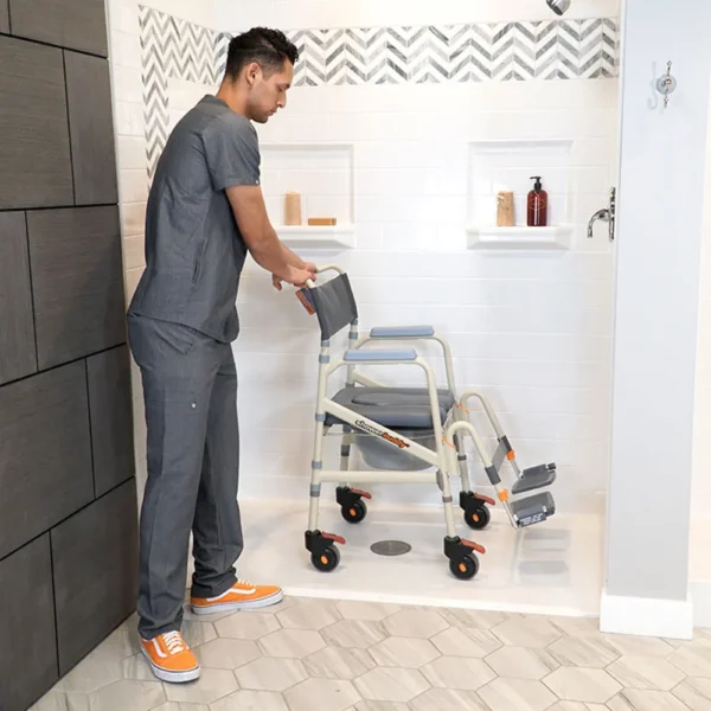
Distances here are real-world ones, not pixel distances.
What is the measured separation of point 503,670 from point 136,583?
1.13 metres

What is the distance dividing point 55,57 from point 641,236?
1.56 meters

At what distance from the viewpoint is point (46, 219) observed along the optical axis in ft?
7.80

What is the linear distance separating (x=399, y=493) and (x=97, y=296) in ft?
5.05

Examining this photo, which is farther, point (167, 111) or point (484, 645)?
point (167, 111)

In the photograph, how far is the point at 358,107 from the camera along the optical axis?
137 inches

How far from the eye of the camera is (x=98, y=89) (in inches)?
103

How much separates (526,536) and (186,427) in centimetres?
143

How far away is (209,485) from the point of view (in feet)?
9.25

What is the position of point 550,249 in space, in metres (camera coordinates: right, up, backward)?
(0.69, 0.38, -3.44)

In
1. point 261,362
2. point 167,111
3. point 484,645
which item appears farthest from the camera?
point 261,362

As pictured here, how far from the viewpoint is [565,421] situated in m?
3.57

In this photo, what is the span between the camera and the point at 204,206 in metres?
2.49

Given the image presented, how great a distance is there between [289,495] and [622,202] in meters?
1.85

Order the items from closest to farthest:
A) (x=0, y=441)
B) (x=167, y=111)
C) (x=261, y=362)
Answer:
(x=0, y=441), (x=167, y=111), (x=261, y=362)

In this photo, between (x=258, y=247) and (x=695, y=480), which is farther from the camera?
(x=695, y=480)

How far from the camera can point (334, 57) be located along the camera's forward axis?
11.4 ft

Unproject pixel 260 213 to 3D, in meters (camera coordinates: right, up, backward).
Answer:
(-0.25, 0.37, -2.51)

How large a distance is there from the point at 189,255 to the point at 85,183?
0.35 metres

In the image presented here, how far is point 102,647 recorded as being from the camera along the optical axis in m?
2.69

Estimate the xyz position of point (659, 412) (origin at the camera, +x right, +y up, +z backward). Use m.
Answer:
(0.82, -0.15, -2.62)

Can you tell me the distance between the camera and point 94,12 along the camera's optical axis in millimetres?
2576

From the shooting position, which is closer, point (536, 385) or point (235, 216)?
point (235, 216)
